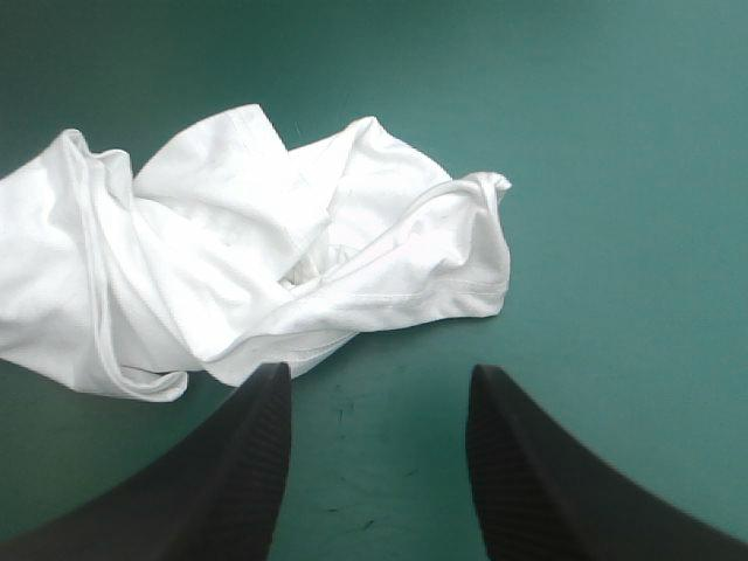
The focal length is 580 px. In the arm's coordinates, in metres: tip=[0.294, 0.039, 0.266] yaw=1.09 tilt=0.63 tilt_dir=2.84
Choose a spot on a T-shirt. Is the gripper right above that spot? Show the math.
T-shirt: at (235, 269)
Going straight down, the gripper lands at: (418, 406)
Error right in the picture ≈ -0.086 m
Error up in the picture ≈ 0.063 m
Picture right, in the arm's axes = (cos(yaw), sin(yaw)) = (cos(1.09), sin(1.09)) = (0.462, 0.887)
Picture up, in the arm's axes = (-sin(yaw), cos(yaw)) = (-0.887, 0.462)
Move = error right × picture right + error up × picture up = -0.086 × (0.462, 0.887) + 0.063 × (-0.887, 0.462) = (-0.096, -0.047) m
Goal = tip + move = (0.294, 0.039) + (-0.096, -0.047) = (0.198, -0.008) m
Length of the move = √((-0.096)² + (-0.047)²) = 0.107 m
Lined up (within 0.02 m)? 0.107 ≥ 0.02, so no
